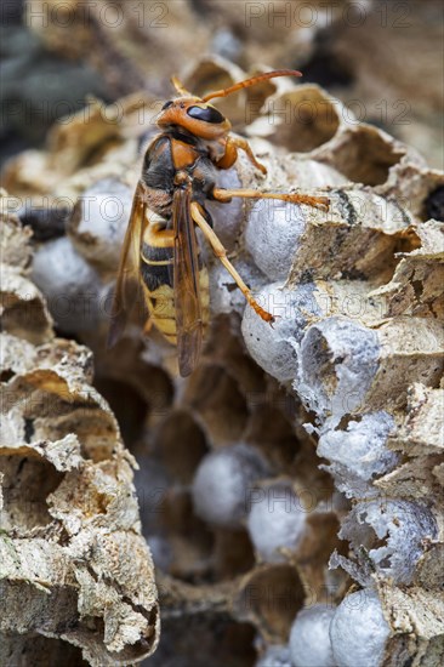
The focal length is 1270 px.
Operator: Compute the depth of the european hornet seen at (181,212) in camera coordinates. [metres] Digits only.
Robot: 0.120
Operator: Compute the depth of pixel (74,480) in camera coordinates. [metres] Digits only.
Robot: 0.113
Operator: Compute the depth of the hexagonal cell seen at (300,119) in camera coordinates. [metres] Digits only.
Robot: 0.134
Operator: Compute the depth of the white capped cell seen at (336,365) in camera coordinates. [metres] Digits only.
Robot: 0.107
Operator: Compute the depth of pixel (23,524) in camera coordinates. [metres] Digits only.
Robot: 0.111
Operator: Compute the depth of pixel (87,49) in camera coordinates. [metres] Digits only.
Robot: 0.159
